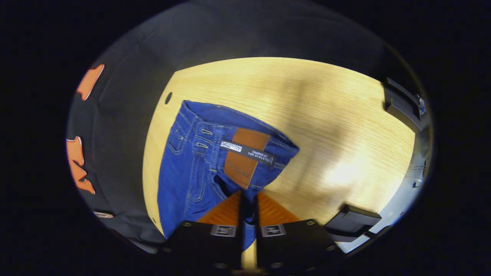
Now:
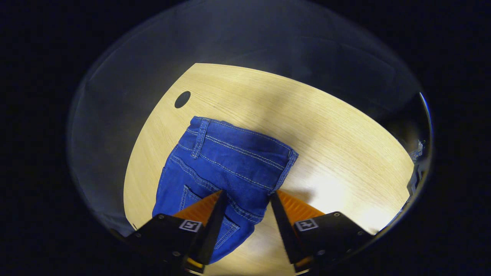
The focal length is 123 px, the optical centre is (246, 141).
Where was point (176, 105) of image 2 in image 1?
[166, 104]
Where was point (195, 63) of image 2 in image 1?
[175, 72]
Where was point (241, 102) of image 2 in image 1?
[193, 88]
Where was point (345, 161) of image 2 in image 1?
[244, 97]
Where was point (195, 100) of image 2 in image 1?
[174, 96]
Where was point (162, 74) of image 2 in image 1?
[153, 86]
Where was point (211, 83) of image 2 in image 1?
[182, 83]
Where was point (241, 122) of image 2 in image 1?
[192, 99]
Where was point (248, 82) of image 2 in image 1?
[197, 75]
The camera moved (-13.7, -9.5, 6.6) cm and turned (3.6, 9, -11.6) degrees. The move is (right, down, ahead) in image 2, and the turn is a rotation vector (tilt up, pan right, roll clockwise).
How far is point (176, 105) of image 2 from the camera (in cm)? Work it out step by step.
Same point in image 1: (166, 104)
Lens distortion: too large to triangulate
Estimated depth ~ 26.1 cm
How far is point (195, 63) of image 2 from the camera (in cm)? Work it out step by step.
Same point in image 1: (175, 72)
Lens distortion: too large to triangulate
Estimated depth ~ 32.2 cm
